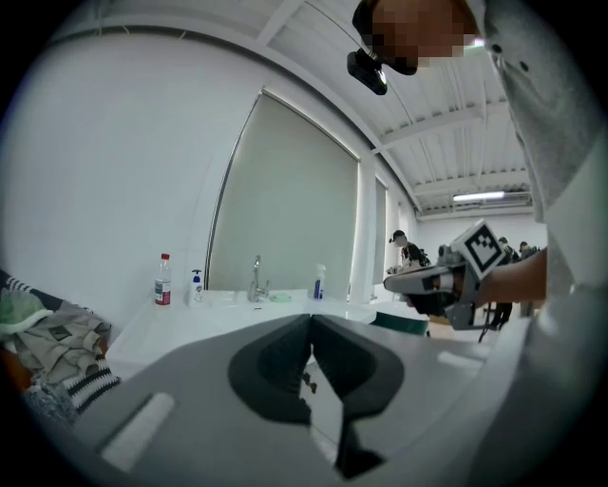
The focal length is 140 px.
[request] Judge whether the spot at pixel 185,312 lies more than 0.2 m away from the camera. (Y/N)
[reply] Y
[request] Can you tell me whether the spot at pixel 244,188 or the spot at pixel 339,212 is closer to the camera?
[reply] The closer one is the spot at pixel 244,188.
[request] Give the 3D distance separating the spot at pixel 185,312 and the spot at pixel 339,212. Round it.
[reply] The distance is about 1.53 m.
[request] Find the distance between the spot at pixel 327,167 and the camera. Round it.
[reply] About 1.44 m.
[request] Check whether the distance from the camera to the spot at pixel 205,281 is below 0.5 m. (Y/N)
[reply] N
